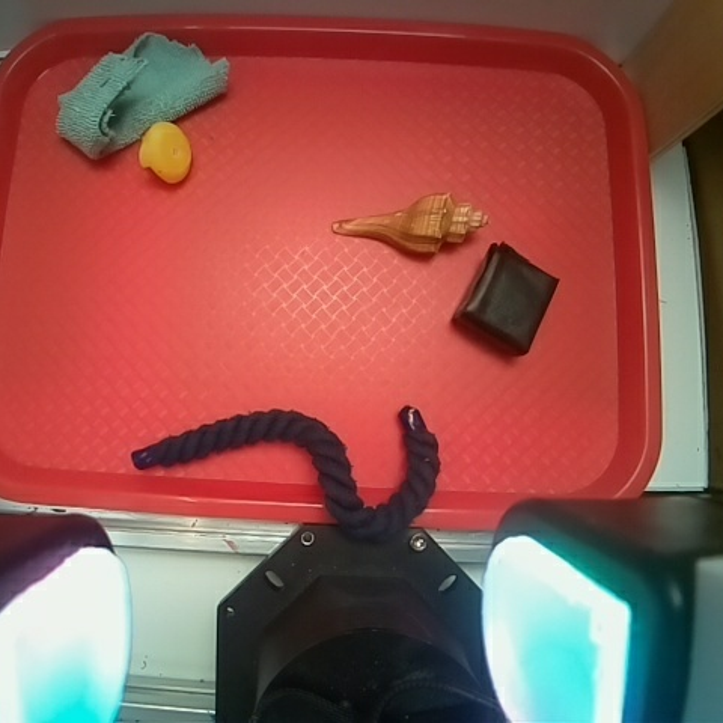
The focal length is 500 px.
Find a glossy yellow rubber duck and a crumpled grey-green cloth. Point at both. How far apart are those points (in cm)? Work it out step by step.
Glossy yellow rubber duck: pixel (166, 154), depth ≈ 28.4 cm
Crumpled grey-green cloth: pixel (139, 88), depth ≈ 30.1 cm
Gap across the image ≈ 5.5 cm
Depth gap = 30.1 - 28.4 = 1.7 cm
Distance = √(gap across the image² + depth gap²) = √(5.5² + 1.7²) = 5.8 cm
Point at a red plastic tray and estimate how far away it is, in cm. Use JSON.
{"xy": [312, 45], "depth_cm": 30.5}
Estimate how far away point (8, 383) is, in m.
0.30
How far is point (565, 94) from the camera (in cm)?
30.2
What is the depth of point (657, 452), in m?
0.27
